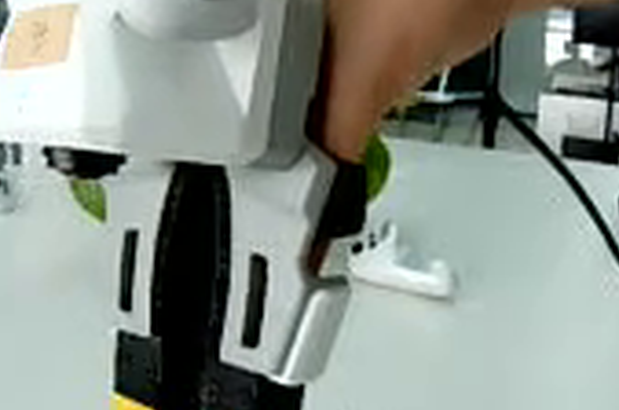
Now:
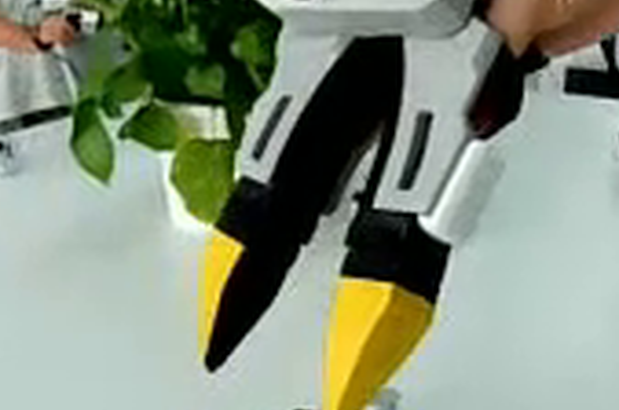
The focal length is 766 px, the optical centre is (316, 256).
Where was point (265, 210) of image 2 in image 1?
moved
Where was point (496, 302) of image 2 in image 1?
[494, 353]
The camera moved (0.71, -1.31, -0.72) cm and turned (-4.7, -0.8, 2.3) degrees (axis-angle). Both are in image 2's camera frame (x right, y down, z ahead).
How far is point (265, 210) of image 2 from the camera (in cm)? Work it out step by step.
Same point in image 1: it moved, so can't triangulate
Depth by eye ≈ 24.9 cm
